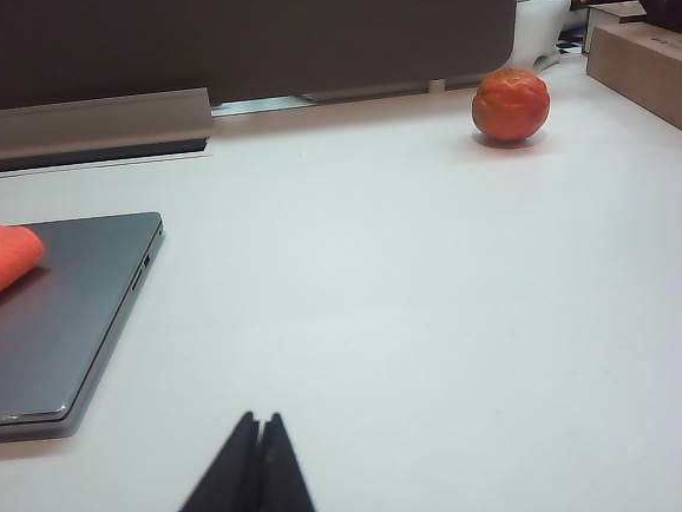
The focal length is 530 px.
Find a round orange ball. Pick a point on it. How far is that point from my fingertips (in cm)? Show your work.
Where the fingertips would meet: pixel (263, 436), depth ≈ 9.6 cm
Round orange ball: pixel (512, 102), depth ≈ 54.9 cm
Ahead = object depth - fingertip depth = 54.9 - 9.6 = 45.3 cm
Right of the fingertips ≈ 21.2 cm
Down from the fingertips ≈ -16.5 cm
Distance = √(ahead² + right² + down²) = √(45.3² + 21.2² + (-16.5)²) = 52.7 cm
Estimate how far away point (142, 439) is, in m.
0.288
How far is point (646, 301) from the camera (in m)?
0.342
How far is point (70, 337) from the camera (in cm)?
34.0
